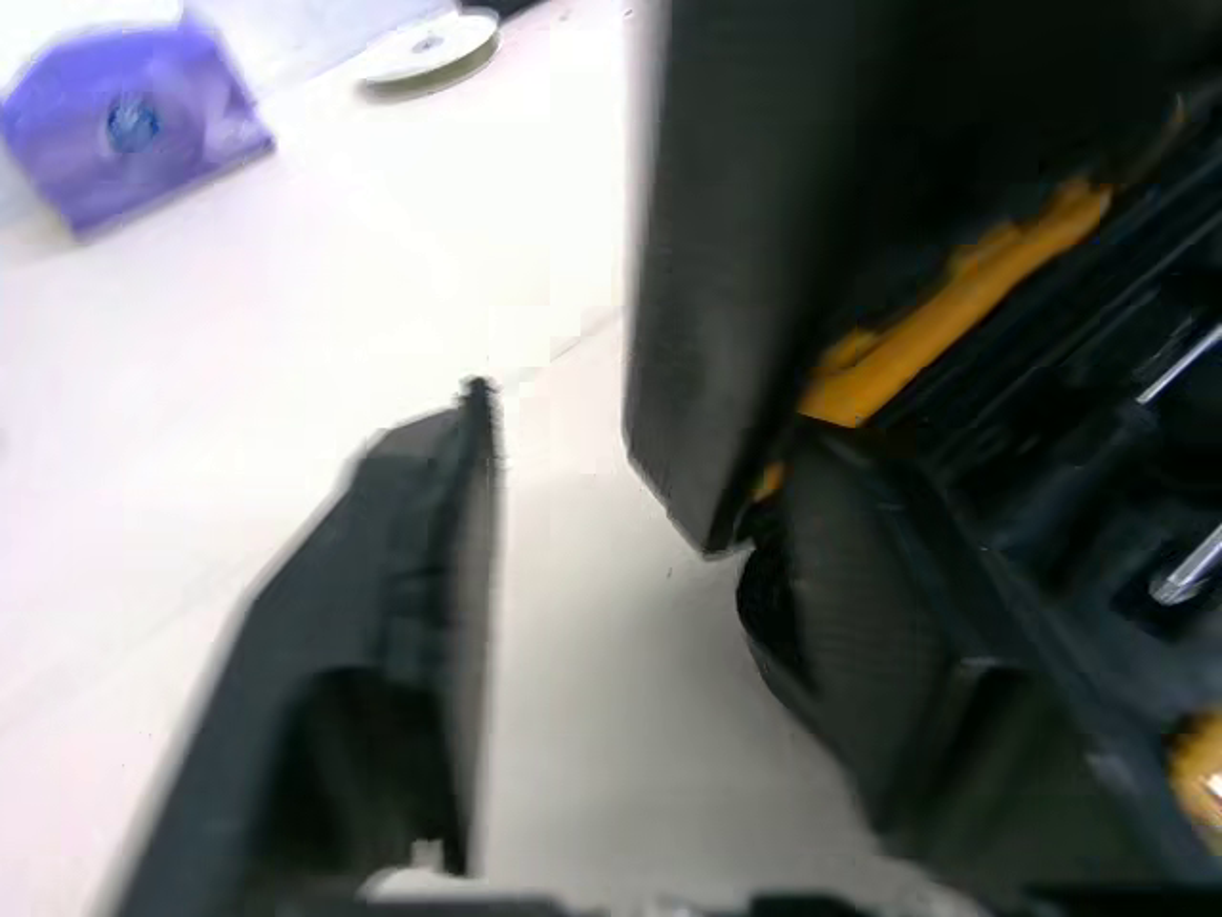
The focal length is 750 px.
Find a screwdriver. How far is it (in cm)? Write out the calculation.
Position in the image: (1033, 524)
Endpoints: (1087, 418), (1134, 457)
Apparent size = √((1134 − 1087)² + (457 − 418)²) = 61 px
Actual size ≈ 1.2 cm
Distance from the camera = focal length × actual size / apparent size = 750 × 1.2 / 61 = 14.8 cm
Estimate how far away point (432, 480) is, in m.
0.07
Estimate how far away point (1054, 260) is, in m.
0.12
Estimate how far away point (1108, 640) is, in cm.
13.7
